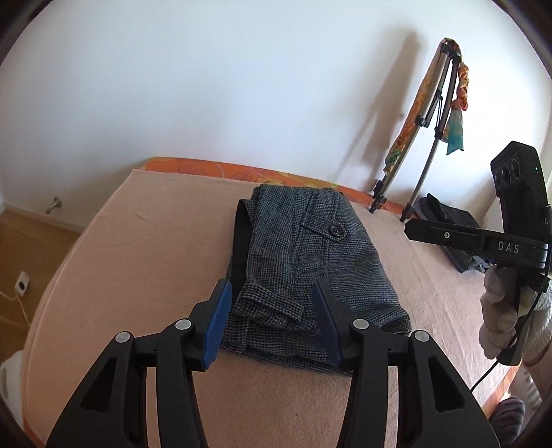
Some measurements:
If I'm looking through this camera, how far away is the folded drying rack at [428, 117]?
32.3 centimetres
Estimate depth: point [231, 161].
48.4 centimetres
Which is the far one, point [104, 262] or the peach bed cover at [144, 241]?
The peach bed cover at [144, 241]
